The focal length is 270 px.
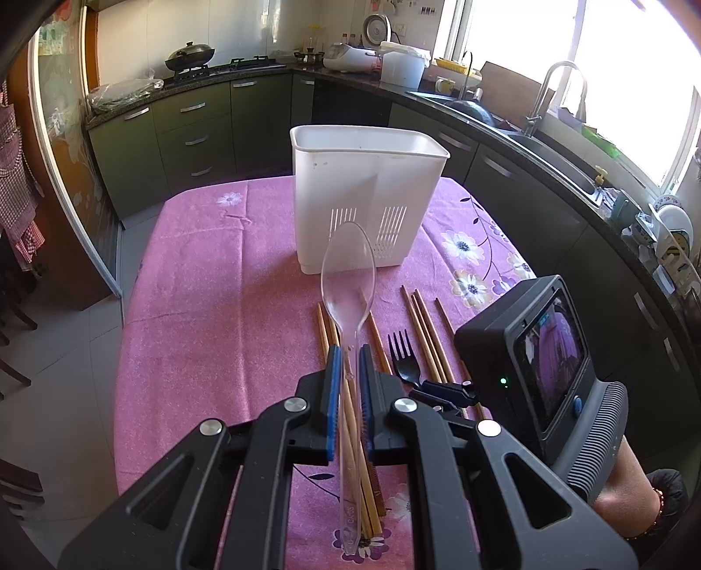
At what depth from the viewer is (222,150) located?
140.4 cm

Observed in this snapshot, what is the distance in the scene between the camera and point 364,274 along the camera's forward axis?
0.531 feet

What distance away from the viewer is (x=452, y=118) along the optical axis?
68.3 cm

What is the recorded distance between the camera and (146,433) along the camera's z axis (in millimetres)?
170

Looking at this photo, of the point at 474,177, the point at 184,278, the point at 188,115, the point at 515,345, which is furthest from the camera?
the point at 188,115

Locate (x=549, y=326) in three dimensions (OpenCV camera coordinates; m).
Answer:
(0.095, 0.019, 0.100)

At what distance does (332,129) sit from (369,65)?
132.8cm

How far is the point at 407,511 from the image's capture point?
0.542 feet

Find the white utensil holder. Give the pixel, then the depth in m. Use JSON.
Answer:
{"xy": [368, 193], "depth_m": 0.233}

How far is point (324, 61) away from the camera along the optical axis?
1076mm

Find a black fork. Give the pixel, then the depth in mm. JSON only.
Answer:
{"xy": [405, 358], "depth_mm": 259}

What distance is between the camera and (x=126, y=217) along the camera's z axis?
1.261m

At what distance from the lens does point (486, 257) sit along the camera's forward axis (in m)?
0.376

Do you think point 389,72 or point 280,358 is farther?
point 389,72

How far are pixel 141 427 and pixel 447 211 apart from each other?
0.529 meters

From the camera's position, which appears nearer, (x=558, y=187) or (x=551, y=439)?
(x=551, y=439)

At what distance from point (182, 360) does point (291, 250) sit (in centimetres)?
18.6

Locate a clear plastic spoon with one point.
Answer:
(347, 281)

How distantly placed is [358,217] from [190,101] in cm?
150.8

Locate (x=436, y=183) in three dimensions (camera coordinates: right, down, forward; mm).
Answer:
(86, -101, 240)
